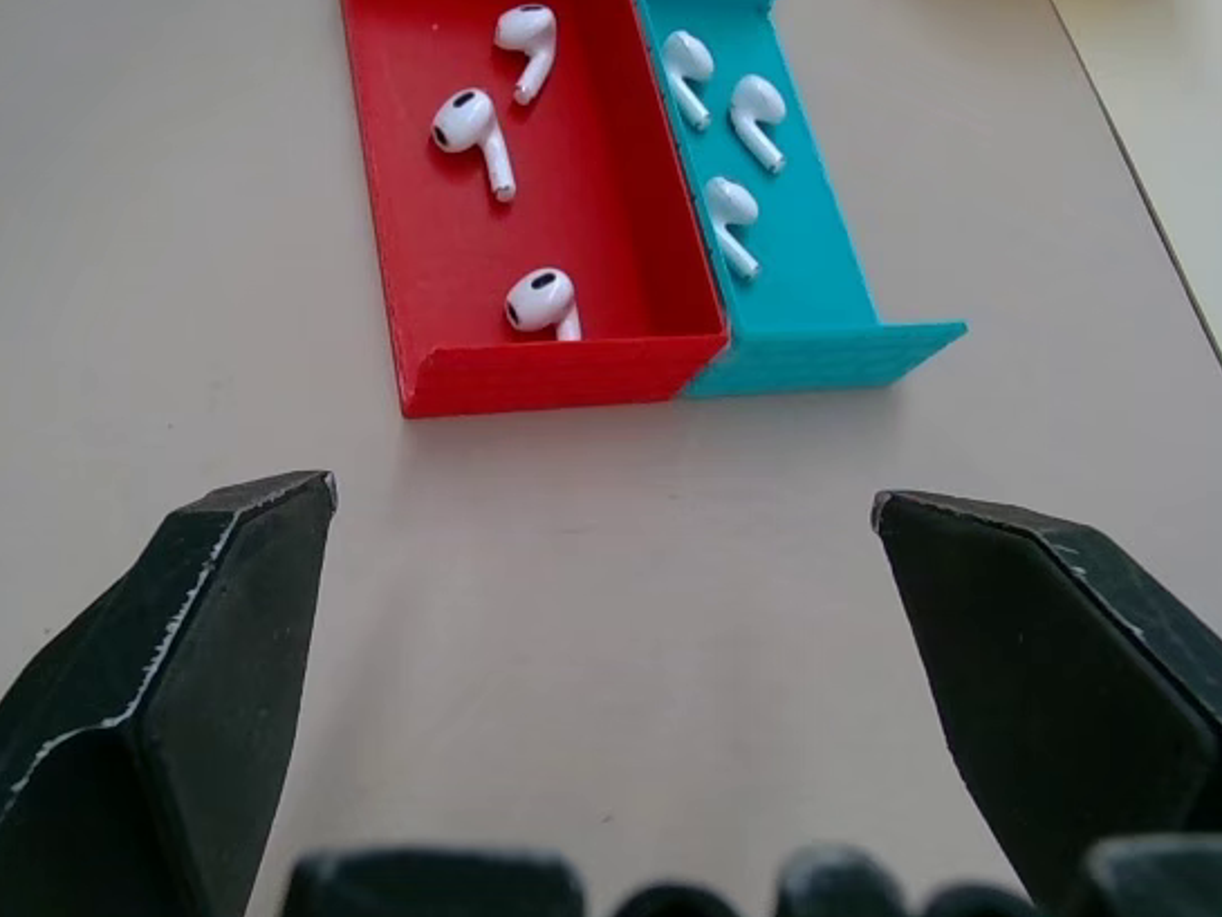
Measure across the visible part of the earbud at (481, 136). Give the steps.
Actual size ≈ 2.3 cm
Edge pixels: (445, 103), (511, 164)
Size in the image = √((511 − 445)² + (164 − 103)²) = 90 px
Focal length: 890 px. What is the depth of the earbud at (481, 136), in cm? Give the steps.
Depth = focal length × actual size / size in the image = 890 × 2.3 / 90 = 22.7 cm
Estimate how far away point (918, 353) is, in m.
0.242
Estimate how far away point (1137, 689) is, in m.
0.064
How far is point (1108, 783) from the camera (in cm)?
6.7
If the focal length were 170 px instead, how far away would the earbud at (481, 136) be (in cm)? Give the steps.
Depth = focal length × actual size / size in the image = 170 × 2.3 / 90 = 4.3 cm
